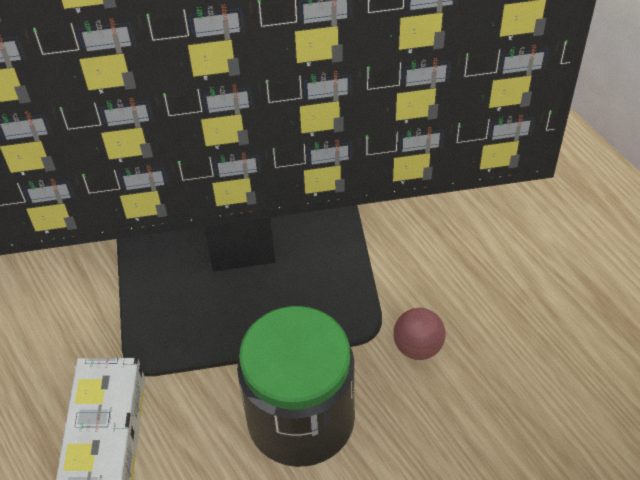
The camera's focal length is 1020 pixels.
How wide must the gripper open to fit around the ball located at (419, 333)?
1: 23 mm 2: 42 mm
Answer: 2
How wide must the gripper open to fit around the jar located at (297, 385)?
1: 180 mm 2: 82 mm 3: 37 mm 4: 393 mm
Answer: 2
